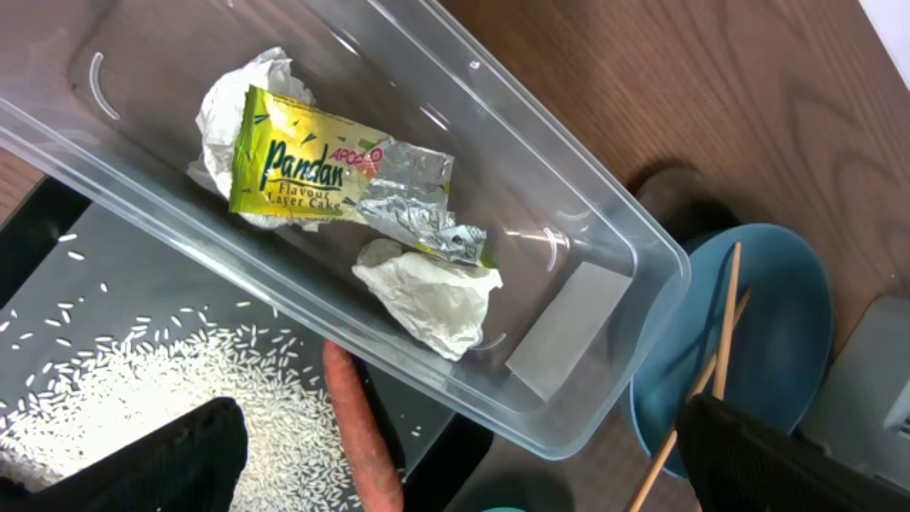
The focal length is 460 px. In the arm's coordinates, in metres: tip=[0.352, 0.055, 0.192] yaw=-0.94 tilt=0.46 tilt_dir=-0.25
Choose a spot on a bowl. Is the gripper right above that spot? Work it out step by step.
Bowl: at (785, 327)
Going straight down, the gripper lands at: (339, 261)
Error right in the picture ≈ 0.365 m
Error up in the picture ≈ -0.073 m
Picture right, in the arm's axes = (cos(yaw), sin(yaw)) = (cos(-0.94), sin(-0.94)) = (0.590, -0.808)
Picture up, in the arm's axes = (-sin(yaw), cos(yaw)) = (0.808, 0.590)
Move = error right · picture right + error up · picture up = 0.365 · (0.590, -0.808) + (-0.073) · (0.808, 0.590) = (0.156, -0.338) m
Goal = tip + move = (0.352, 0.055) + (0.156, -0.338) = (0.508, -0.283) m
Length of the move = √(0.156² + (-0.338)²) = 0.372 m
Lined up (within 0.02 m)? 0.372 ≥ 0.02, so no
